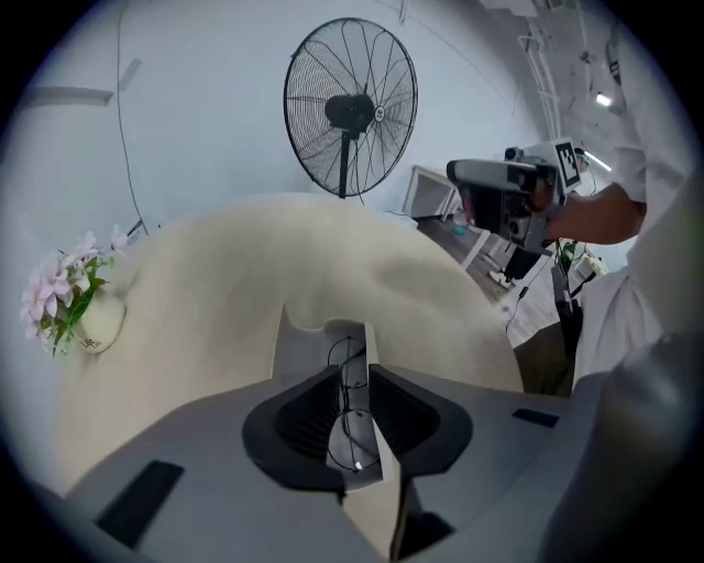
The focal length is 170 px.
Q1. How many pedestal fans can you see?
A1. There is one pedestal fan.

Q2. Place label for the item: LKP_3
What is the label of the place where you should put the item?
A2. LKP_3

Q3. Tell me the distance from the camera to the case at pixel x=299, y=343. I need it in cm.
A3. approx. 20.1 cm

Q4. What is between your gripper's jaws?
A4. An open grey case with thin-framed glasses inside

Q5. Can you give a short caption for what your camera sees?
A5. A gripper reaches over a pale tabletop in a white-walled room, with a person standing at the right.

